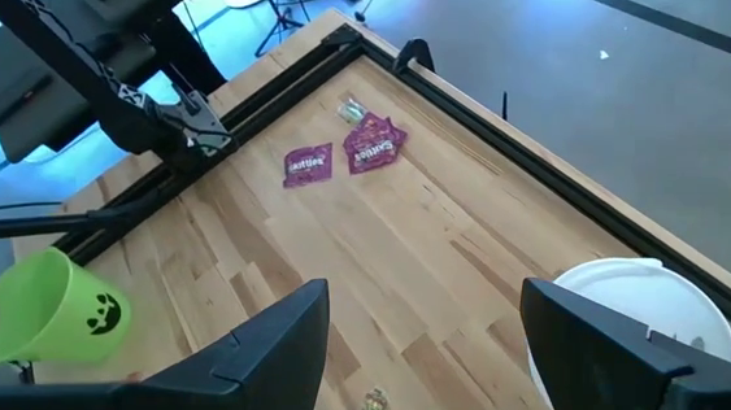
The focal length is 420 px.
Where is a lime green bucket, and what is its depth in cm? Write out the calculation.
Pixel: (64, 312)
Opposite edges: (48, 249), (51, 358)
Size in the image = √((51 - 48)² + (358 - 249)²) = 109 px
True size ≈ 14.3 cm
Depth = focal length × true size / size in the image = 420 × 14.3 / 109 = 55.1 cm
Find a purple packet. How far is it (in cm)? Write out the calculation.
Pixel: (309, 166)
Opposite edges: (286, 170), (332, 161)
Size in the image = √((332 - 286)² + (170 - 161)²) = 47 px
True size ≈ 7.9 cm
Depth = focal length × true size / size in the image = 420 × 7.9 / 47 = 70.6 cm
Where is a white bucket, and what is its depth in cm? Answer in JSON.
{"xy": [632, 286], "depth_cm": 35.6}
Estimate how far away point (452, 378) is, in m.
0.46
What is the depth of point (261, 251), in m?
0.61
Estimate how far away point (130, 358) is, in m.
0.58
